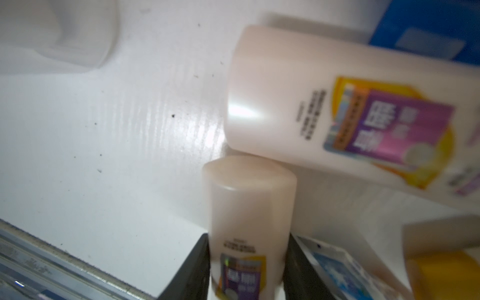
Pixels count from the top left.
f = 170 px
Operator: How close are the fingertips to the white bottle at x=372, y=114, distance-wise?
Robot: Distance is 84 millimetres.
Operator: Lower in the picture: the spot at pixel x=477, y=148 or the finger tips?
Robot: The finger tips are lower in the picture.
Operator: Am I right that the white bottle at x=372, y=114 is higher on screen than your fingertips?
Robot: Yes.
